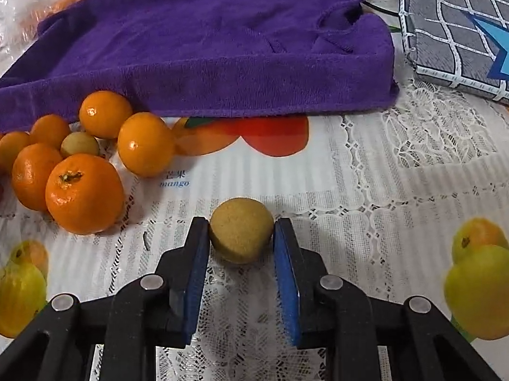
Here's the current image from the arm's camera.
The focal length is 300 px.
how wide would u say the small tan round fruit at (241, 222) is approximately 2.4 centimetres
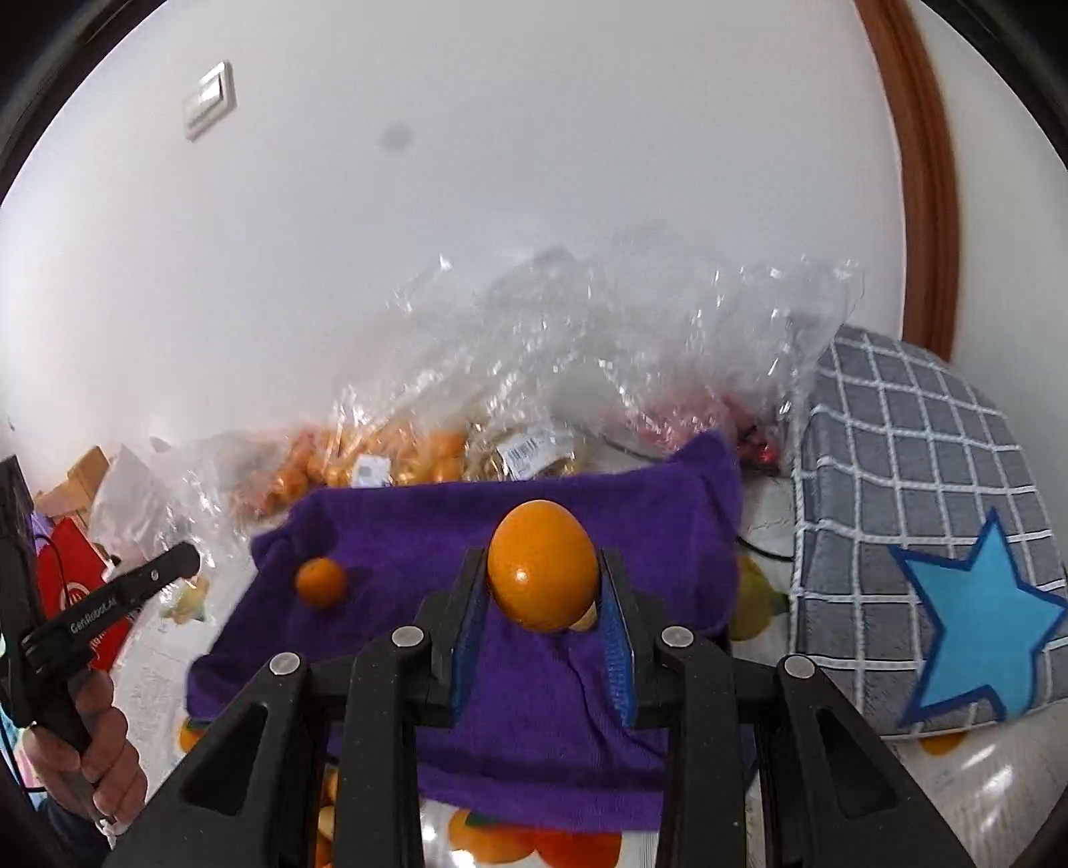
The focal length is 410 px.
how wide would u say the smooth round orange fruit at (543, 559) is approximately 3.0 centimetres
